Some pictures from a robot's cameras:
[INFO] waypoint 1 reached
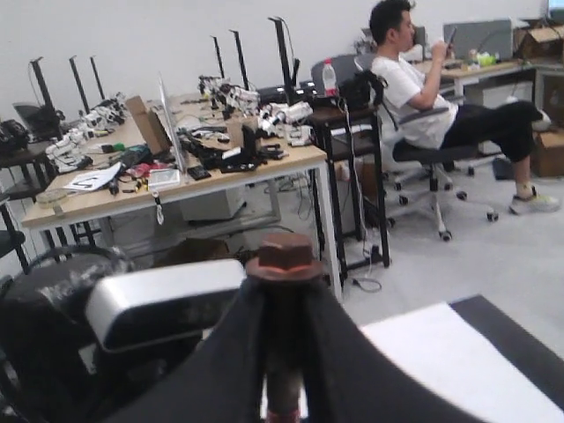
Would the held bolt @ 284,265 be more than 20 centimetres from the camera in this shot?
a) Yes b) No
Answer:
b)
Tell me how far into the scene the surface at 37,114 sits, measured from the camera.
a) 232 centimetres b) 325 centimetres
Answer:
b)
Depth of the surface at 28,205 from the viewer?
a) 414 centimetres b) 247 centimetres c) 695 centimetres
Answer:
b)
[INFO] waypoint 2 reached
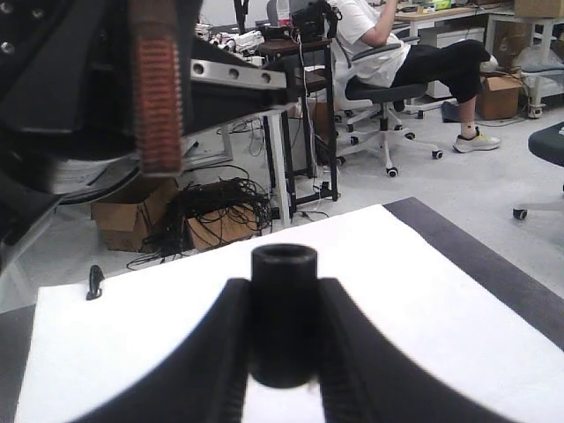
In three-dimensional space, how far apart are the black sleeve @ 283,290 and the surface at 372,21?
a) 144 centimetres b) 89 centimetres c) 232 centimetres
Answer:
c)
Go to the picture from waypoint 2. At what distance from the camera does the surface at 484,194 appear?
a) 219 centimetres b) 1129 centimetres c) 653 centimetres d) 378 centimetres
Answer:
a)
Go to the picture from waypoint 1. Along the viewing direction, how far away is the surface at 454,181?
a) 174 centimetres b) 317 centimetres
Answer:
b)
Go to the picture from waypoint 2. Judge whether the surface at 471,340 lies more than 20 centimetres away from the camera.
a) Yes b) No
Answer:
a)
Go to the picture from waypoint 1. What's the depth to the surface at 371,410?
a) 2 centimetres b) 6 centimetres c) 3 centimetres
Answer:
b)
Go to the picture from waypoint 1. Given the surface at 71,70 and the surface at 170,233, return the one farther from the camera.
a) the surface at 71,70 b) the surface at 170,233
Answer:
a)
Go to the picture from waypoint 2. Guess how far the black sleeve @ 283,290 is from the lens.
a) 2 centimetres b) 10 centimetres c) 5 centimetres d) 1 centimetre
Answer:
b)
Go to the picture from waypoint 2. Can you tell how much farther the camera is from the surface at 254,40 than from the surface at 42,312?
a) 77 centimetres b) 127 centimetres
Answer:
b)
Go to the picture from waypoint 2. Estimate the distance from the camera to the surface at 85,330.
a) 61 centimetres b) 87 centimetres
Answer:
a)
